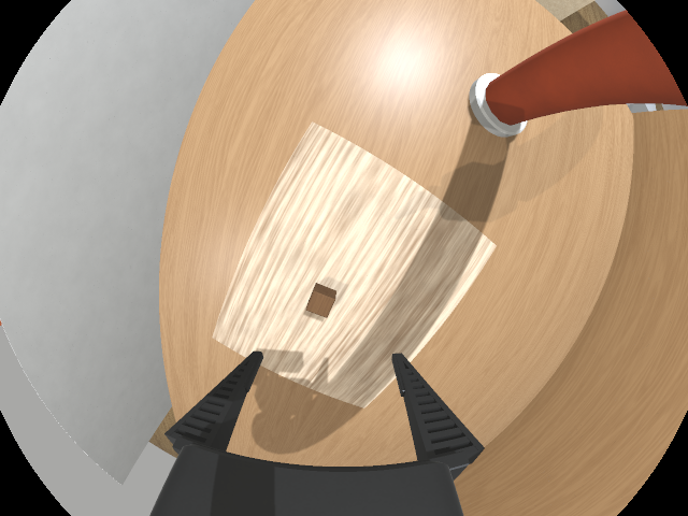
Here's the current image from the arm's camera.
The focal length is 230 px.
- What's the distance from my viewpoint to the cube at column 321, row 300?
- 0.266 m
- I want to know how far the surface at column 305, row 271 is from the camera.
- 0.285 m
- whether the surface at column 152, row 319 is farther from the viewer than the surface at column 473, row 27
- yes
